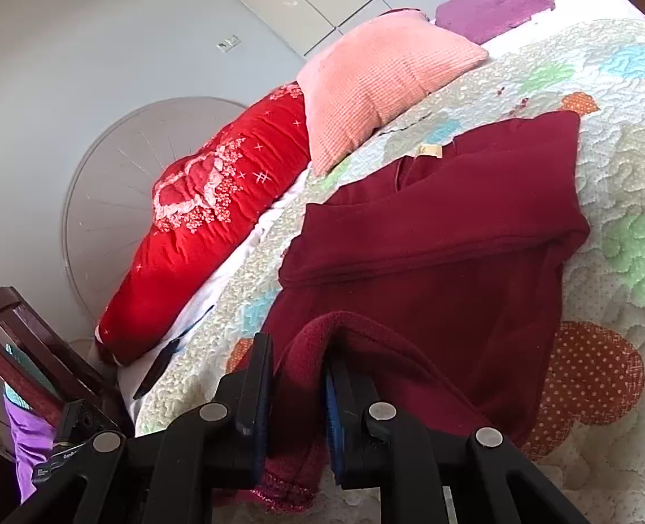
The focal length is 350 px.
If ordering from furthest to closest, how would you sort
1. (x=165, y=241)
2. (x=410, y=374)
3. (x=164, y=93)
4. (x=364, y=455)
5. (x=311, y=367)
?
(x=164, y=93)
(x=165, y=241)
(x=410, y=374)
(x=311, y=367)
(x=364, y=455)

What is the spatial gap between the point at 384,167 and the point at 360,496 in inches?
16.68

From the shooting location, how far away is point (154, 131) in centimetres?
159.4

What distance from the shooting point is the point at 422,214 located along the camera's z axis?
32.9cm

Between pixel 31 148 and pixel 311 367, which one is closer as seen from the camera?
pixel 311 367

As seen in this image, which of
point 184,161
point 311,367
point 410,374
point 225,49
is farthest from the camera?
point 225,49

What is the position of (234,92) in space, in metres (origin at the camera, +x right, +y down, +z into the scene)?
(-0.532, -1.066, 1.959)

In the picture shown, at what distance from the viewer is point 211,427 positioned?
7.2 cm

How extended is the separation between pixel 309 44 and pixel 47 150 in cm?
188.8

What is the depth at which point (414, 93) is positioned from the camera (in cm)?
57.7

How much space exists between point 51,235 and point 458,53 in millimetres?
1735

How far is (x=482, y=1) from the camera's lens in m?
0.634

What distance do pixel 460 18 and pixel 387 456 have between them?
93.9 cm

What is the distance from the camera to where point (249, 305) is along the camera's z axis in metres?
0.546

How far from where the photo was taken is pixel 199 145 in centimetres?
174.9

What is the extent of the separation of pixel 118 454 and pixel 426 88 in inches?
26.37

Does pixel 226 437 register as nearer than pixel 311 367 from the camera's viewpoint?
Yes

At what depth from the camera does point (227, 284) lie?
0.638 meters

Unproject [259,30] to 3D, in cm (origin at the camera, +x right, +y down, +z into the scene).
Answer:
(-41.8, -168.9, 210.9)

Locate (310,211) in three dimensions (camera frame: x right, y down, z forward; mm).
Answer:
(-17, -77, 527)

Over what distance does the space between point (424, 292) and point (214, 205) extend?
0.610 metres

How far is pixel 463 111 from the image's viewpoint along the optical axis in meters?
0.455

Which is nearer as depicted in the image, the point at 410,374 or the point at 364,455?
the point at 364,455
